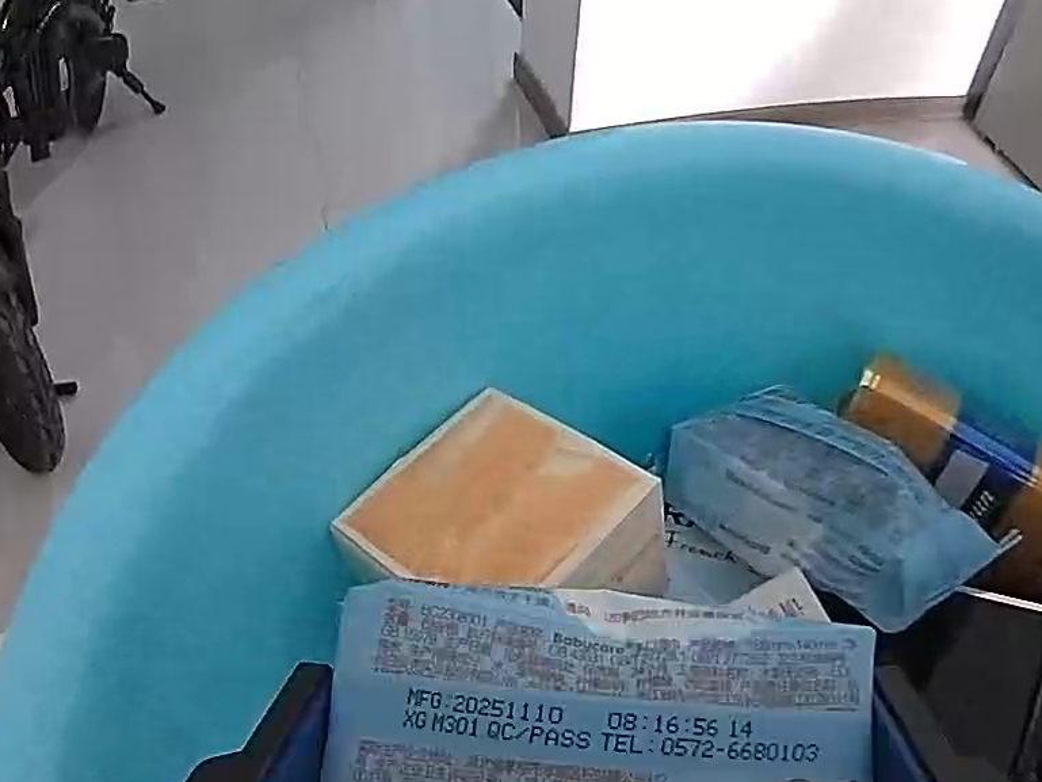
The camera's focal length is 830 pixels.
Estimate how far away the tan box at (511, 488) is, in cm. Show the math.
Actual size ≈ 6.1 cm
Opposite edges: (373, 482), (662, 496)
Size in pixels = √((662 - 373)² + (496 - 482)²) = 289 px
Depth = focal length × actual size / size in pixels = 830 × 6.1 / 289 = 17.5 cm
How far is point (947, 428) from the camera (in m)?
0.200
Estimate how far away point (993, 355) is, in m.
0.204
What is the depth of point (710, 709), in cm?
10.2
